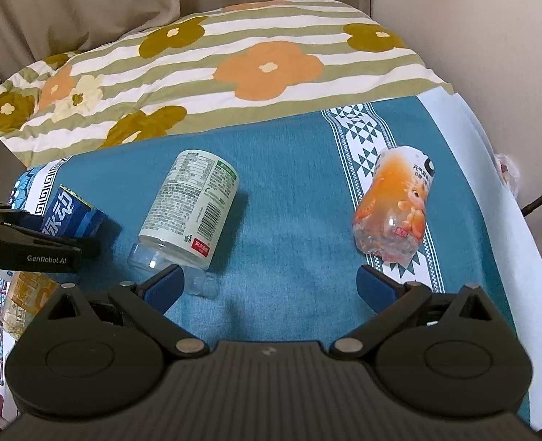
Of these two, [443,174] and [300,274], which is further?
[443,174]

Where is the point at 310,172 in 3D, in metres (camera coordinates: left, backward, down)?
(-0.040, -0.267, -0.048)

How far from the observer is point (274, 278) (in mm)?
224

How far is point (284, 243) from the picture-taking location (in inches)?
9.33

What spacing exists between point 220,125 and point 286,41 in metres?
0.39

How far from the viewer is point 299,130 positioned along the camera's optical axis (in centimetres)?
29.4

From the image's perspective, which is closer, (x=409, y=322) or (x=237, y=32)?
(x=409, y=322)

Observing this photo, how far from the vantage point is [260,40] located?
698 millimetres

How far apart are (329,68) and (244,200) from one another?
1.800 ft

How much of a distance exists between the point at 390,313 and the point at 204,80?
729mm

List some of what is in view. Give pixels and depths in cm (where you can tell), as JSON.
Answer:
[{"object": "wall", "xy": [481, 35]}, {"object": "white-labelled cup", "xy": [195, 212], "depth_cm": 19.2}, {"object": "orange-labelled cup", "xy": [25, 299]}, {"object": "flowered striped blanket", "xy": [228, 71], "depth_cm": 64.7}]

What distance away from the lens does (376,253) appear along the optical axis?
21.1cm

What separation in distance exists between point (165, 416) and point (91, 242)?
20.9cm

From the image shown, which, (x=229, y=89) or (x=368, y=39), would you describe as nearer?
(x=229, y=89)

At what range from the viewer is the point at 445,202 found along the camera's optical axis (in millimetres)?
238

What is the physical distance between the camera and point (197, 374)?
4.9cm

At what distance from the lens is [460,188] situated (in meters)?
0.24

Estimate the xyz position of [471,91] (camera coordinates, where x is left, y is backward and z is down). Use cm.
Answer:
(-62.3, -58.7, -38.1)
